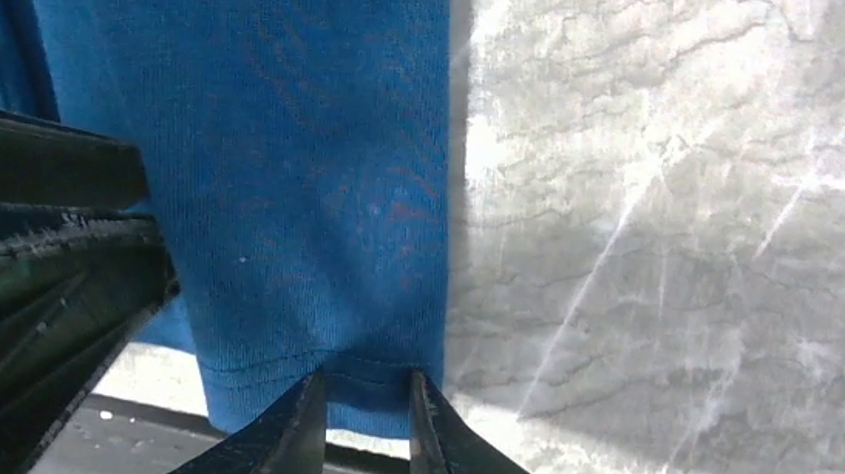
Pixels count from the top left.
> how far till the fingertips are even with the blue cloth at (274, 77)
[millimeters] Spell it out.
Thirty-eight millimetres
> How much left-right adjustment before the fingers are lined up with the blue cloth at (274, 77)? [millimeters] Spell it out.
Left nineteen millimetres
